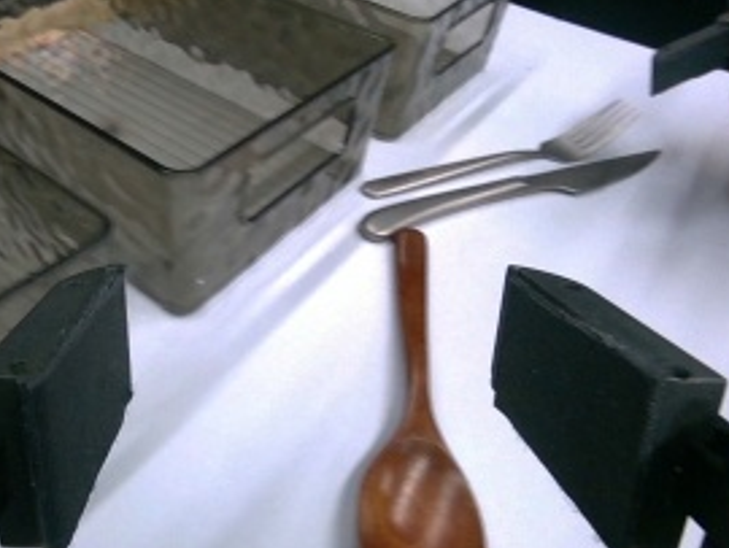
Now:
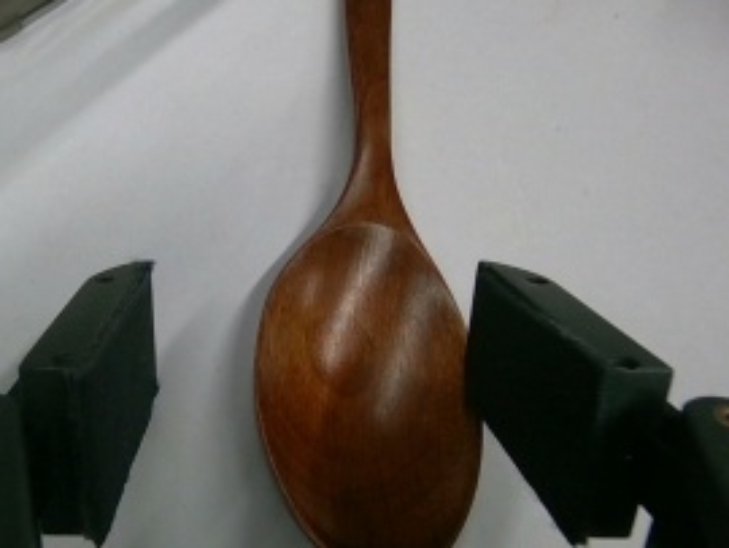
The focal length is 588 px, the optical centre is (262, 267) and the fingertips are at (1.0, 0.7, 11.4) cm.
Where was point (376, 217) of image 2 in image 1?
[422, 434]
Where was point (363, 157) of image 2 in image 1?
[412, 395]
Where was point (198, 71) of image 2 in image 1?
[309, 332]
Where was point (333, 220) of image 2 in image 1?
[397, 434]
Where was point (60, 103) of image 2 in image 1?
[230, 354]
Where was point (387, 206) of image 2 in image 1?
[427, 427]
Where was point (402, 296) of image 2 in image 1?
[438, 483]
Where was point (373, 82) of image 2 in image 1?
[416, 344]
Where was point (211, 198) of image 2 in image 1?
[322, 417]
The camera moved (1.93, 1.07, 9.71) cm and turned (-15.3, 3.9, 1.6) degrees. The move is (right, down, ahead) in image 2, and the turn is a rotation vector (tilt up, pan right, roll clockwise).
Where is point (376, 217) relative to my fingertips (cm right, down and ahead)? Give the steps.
Match in image 1: (422, 434)
Lens distortion: small
Corrected for the turn = (422, 434) rotated by (15.3, -3.9, -1.6) degrees = (377, 268)
Shift in y = 268 - 217 = 51 px
Pixels from centre = 268 - 267 = 1 px
Depth = (focal length * move down - pixels from centre * move ahead) / shift = (588 * 1.07 - 1 * 9.71) / 51 = (629.16 - 9.71) / 51 = 619.45 / 51 = 12.1 cm
Right of the camera = (x - centre x) * depth / focal length = (376 - 262) * 12.1 / 588 = 2.3 cm
Down from the camera = (y - centre y) * depth / focal length = (217 - 267) * 12.1 / 588 = -1.0 cm
Offset = (right, down, depth) - fingertips = (2.3, -1.0, 12.1) - (1.0, 0.7, 11.4) = (1.3, -1.7, 0.7) cm
Between the fingers? maybe
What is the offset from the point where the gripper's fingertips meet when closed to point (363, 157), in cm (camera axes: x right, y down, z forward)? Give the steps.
Match in image 1: (412, 395)
Lens distortion: small
Corrected for the turn = (412, 395) rotated by (15.3, -3.9, -1.6) degrees = (368, 232)
Shift in y = 232 - 157 = 75 px
Pixels from centre = 232 - 267 = -35 px
Depth = (focal length * move down - pixels from centre * move ahead) / shift = (588 * 1.07 - (-35) * 9.71) / 75 = (629.16 - (-339.85)) / 75 = 969.01 / 75 = 12.9 cm
Right of the camera = (x - centre x) * depth / focal length = (363 - 262) * 12.9 / 588 = 2.2 cm
Down from the camera = (y - centre y) * depth / focal length = (157 - 267) * 12.9 / 588 = -2.4 cm
Offset = (right, down, depth) - fingertips = (2.2, -2.4, 12.9) - (1.0, 0.7, 11.4) = (1.2, -3.1, 1.5) cm
Between the fingers? no
